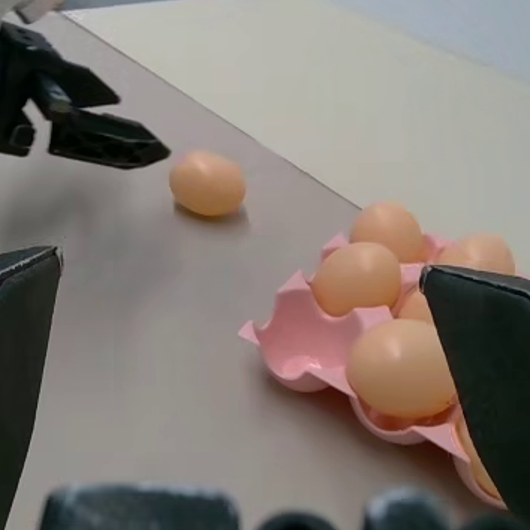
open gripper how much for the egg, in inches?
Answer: 1.9
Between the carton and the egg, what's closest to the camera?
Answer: carton
